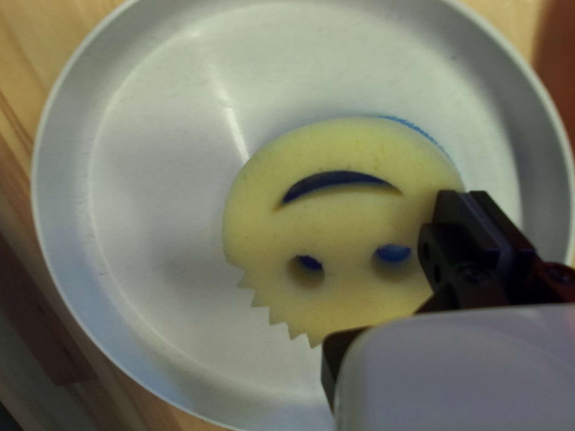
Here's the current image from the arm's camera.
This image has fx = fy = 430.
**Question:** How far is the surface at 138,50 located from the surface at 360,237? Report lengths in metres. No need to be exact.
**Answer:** approx 0.13 metres

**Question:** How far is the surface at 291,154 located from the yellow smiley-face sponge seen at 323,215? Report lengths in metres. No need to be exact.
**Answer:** approx 0.03 metres

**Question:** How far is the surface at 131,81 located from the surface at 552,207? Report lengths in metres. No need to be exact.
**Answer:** approx 0.20 metres

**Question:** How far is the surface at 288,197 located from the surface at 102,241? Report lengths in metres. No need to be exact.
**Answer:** approx 0.12 metres

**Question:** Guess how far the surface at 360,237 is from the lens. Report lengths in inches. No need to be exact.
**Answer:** It's about 6 inches away.

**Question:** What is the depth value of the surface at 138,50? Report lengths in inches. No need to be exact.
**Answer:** It's roughly 7 inches from the lens.

